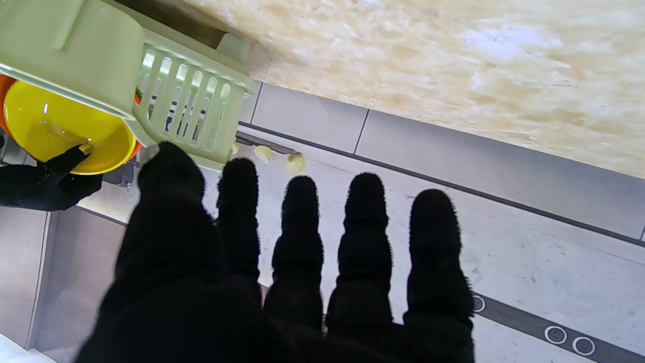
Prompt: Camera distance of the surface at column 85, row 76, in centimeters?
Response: about 26.1 cm

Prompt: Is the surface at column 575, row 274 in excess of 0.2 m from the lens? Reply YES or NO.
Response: YES

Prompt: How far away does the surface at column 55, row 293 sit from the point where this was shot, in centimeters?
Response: about 74.2 cm

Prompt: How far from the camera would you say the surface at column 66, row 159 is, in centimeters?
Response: about 38.5 cm

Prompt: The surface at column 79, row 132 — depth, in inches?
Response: about 16.3 in

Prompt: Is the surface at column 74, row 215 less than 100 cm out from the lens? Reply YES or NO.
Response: YES

